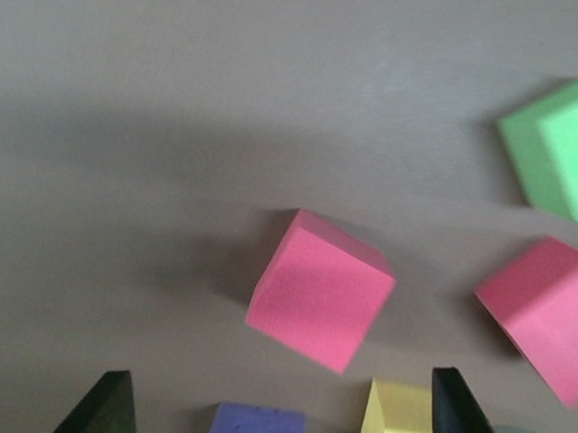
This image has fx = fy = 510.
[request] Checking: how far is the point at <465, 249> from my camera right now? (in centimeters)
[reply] roughly 31.4 centimeters
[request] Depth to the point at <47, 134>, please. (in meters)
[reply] roughly 0.313 meters
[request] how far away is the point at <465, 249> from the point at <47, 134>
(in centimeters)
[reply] roughly 26.6 centimeters
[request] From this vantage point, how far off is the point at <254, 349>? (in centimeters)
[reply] roughly 33.3 centimeters
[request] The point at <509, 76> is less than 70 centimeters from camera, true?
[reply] yes
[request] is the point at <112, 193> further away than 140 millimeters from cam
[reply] yes
